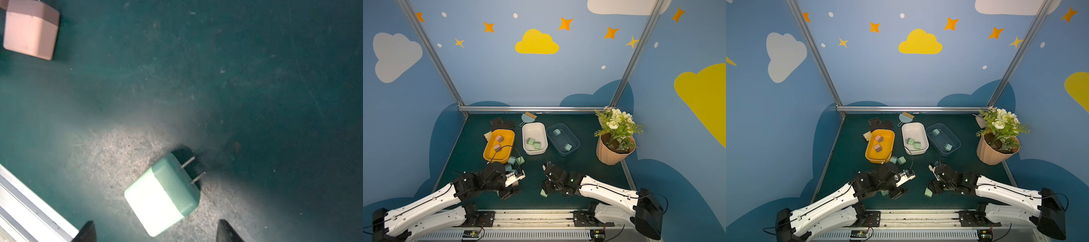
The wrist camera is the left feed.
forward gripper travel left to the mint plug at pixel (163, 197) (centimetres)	5.1
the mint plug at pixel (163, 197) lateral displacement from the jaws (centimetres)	right: 0.4
